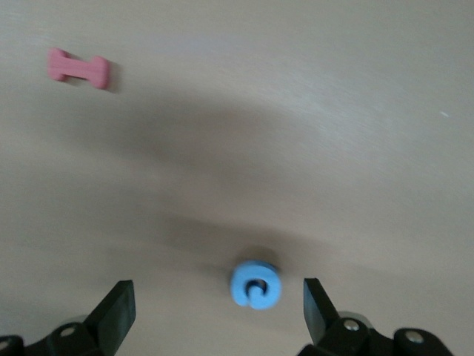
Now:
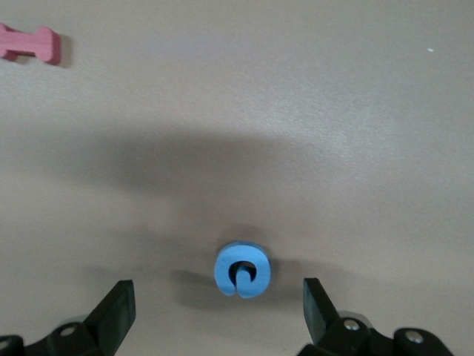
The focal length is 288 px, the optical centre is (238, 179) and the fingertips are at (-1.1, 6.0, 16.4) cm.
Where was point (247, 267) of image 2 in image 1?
[259, 284]
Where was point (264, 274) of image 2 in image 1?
[274, 290]
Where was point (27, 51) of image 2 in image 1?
[81, 77]
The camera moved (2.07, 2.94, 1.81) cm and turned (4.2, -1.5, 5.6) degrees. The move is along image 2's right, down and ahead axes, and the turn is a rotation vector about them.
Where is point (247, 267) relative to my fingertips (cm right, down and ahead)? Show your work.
Match in image 1: (259, 284)
Lens distortion: small
Without the rotation = (259, 284) rotated by (-4.2, 1.5, -5.6) degrees = (279, 306)
Shift in y = 306 - 267 = 39 px
Pixels from centre = 306 - 179 = 127 px
Depth = (focal length * move down - pixels from centre * move ahead) / shift = (288 * 2.94 - 127 * 1.81) / 39 = (846.72 - 229.87) / 39 = 616.85 / 39 = 15.8 cm
Right of the camera = (x - centre x) * depth / focal length = (247 - 238) * 15.8 / 288 = 0.5 cm
Down from the camera = (y - centre y) * depth / focal length = (267 - 179) * 15.8 / 288 = 4.8 cm
From the fingertips = (right, down, depth) - fingertips = (0.5, 4.8, 15.8) - (-1.1, 6.0, 16.4) = (1.6, -1.2, -0.6) cm
Between the fingers? maybe
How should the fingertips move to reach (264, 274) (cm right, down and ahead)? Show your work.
Match in image 1: (274, 290)
Lens distortion: small
Without the rotation = (274, 290) rotated by (-4.2, 1.5, -5.6) degrees = (295, 311)
Shift in y = 311 - 274 = 37 px
Pixels from centre = 311 - 179 = 132 px
Depth = (focal length * move down - pixels from centre * move ahead) / shift = (288 * 2.94 - 132 * 1.81) / 37 = (846.72 - 238.92) / 37 = 607.8 / 37 = 16.4 cm
Right of the camera = (x - centre x) * depth / focal length = (264 - 238) * 16.4 / 288 = 1.5 cm
Down from the camera = (y - centre y) * depth / focal length = (274 - 179) * 16.4 / 288 = 5.4 cm
From the fingertips = (right, down, depth) - fingertips = (1.5, 5.4, 16.4) - (-1.1, 6.0, 16.4) = (2.6, -0.6, 0.0) cm
Between the fingers? maybe
